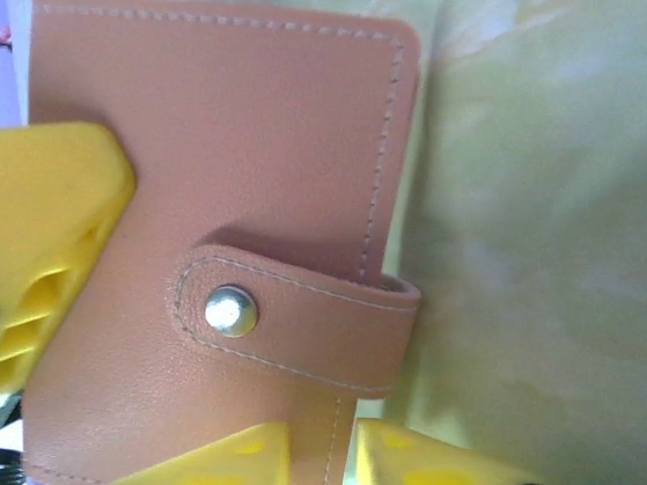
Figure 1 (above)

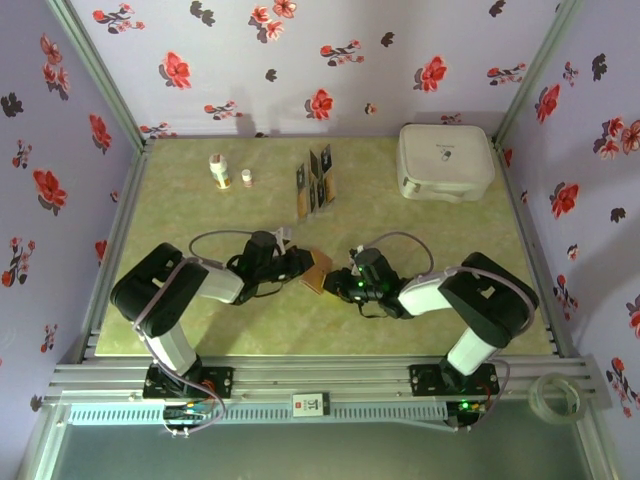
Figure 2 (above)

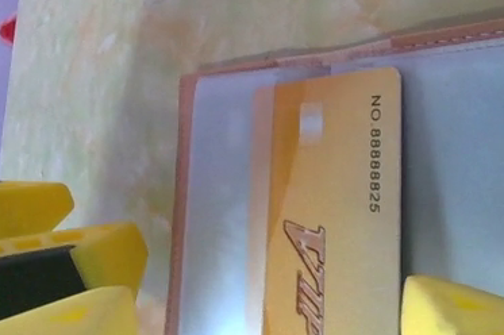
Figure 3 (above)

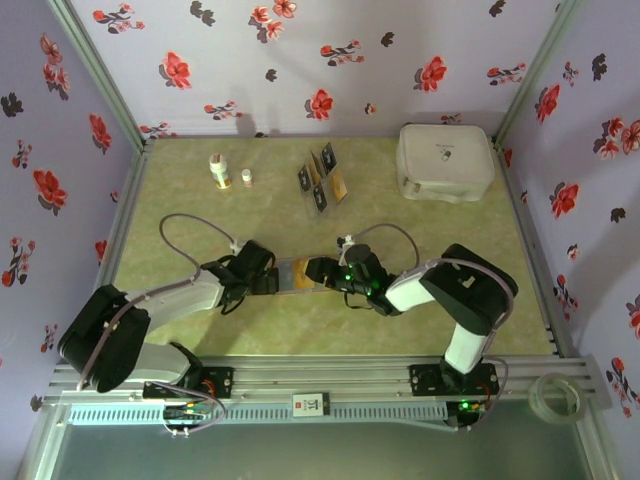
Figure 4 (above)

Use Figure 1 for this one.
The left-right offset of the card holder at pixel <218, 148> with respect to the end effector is 1.9 centimeters to the left.
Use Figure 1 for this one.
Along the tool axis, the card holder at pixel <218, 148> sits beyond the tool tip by 1.4 centimeters.
